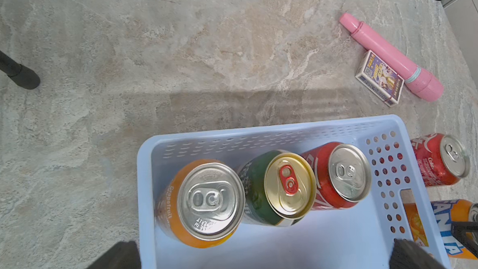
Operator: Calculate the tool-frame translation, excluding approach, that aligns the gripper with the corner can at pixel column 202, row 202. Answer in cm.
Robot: 4.8 centimeters to the left, 7.1 centimeters down
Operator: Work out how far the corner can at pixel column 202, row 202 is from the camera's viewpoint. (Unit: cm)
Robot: around 20.5 centimeters
